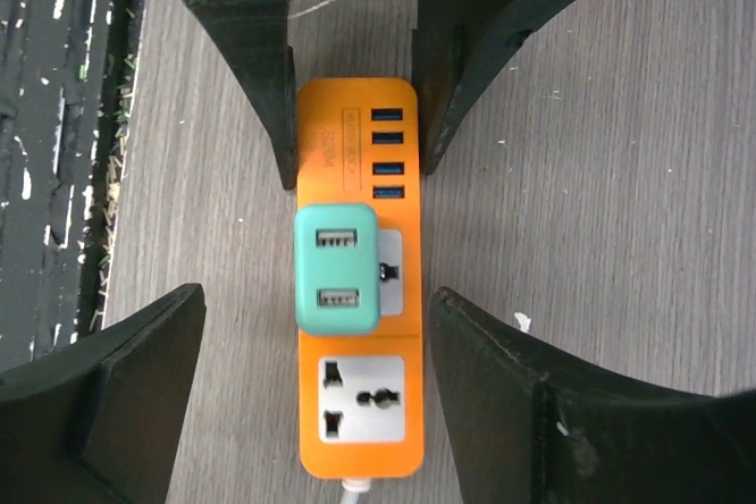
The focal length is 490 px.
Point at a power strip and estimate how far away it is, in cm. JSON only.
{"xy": [359, 181], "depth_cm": 19.2}
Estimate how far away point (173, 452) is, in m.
0.121
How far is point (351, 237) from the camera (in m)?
0.148
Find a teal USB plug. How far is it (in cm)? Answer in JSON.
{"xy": [336, 226], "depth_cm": 14.8}
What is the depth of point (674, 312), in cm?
22.2
